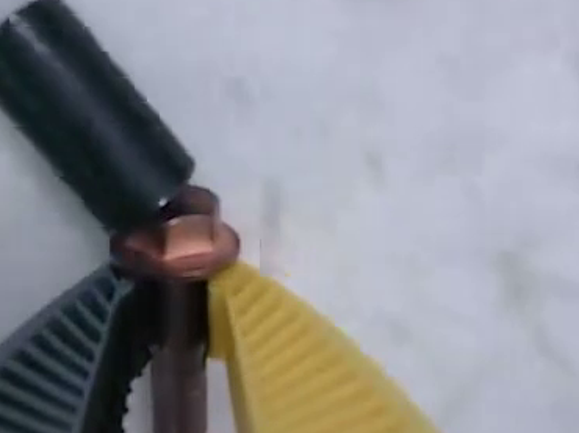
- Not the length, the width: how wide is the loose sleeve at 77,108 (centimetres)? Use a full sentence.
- Edge to edge, the loose sleeve at 77,108 spans 1.9 centimetres.
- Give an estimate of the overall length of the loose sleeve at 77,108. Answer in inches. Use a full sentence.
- In real life, the loose sleeve at 77,108 is about 1.5 inches long.
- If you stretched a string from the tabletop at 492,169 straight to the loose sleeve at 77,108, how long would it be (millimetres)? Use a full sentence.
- The Euclidean distance from the tabletop at 492,169 to the loose sleeve at 77,108 measures 72 millimetres.
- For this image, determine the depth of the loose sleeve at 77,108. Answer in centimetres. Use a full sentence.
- Looking through the camera, the loose sleeve at 77,108 is about 11.1 centimetres away.
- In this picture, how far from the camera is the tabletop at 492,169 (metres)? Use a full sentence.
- Relative to the camera, the tabletop at 492,169 sits at a depth of 0.123 metres.
